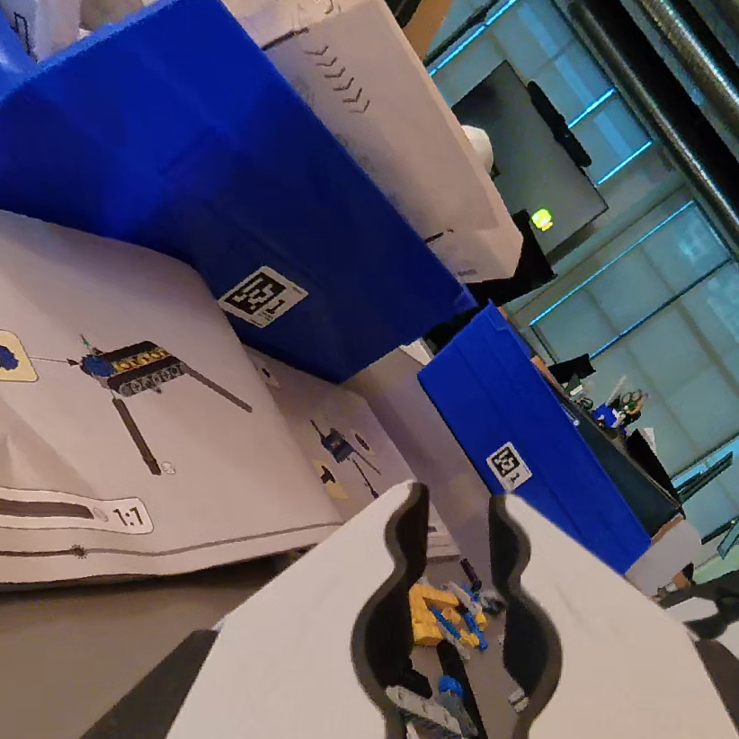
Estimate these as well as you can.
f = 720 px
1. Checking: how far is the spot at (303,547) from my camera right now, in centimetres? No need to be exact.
Looks like 25 centimetres.
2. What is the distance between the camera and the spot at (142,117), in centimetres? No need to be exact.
25 centimetres from the camera.
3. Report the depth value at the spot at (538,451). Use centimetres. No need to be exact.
Around 68 centimetres.
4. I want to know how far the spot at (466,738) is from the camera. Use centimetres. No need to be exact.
28 centimetres, roughly.
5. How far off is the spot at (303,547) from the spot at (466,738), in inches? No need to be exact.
approx 5 inches
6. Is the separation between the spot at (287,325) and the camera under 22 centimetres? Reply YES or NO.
NO
